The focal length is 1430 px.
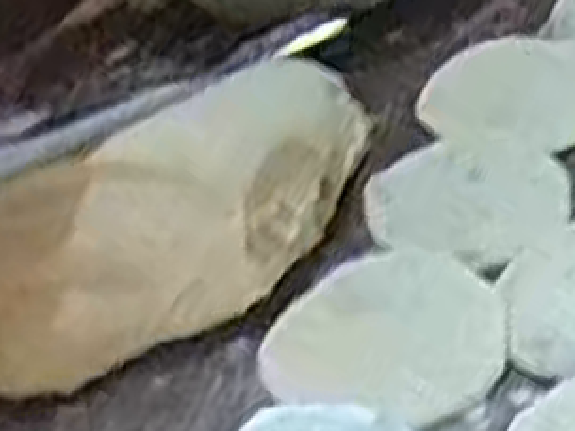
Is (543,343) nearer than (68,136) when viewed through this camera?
Yes

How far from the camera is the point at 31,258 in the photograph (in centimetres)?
67.3

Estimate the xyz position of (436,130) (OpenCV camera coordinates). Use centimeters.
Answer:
(8.2, -4.7, 79.1)

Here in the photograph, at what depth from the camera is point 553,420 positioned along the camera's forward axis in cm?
58.0

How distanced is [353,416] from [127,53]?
29.43 inches

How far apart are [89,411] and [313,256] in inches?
5.37

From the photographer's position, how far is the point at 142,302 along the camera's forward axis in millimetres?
673

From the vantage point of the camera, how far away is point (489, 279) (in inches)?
26.66

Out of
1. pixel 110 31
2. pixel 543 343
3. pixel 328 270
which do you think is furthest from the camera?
pixel 110 31

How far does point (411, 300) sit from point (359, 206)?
3.46 inches

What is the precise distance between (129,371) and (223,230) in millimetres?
79

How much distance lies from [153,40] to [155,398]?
374mm

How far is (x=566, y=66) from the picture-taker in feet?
2.697

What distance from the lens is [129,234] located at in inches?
26.57

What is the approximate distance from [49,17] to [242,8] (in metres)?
0.161

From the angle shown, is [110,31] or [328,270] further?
[110,31]

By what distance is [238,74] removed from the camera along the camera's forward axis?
77.8cm

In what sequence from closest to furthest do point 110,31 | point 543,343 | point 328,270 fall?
point 543,343 → point 328,270 → point 110,31

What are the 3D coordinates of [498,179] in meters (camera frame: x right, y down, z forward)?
(0.110, -0.019, 0.740)

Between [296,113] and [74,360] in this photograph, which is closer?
[74,360]

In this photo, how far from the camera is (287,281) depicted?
0.706m

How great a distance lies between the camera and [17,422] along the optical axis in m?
0.664

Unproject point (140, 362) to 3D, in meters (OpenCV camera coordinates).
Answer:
(-0.068, 0.069, 0.676)
